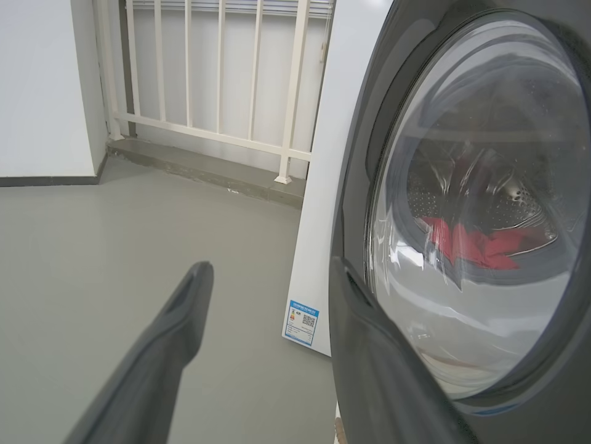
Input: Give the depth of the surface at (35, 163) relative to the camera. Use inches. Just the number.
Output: 40.8
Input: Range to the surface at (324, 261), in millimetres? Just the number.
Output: 544
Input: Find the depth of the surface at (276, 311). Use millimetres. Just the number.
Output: 708
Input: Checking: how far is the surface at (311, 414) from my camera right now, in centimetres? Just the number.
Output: 52.5
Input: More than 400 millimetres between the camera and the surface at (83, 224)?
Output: yes
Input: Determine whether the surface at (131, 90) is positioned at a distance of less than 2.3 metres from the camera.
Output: yes
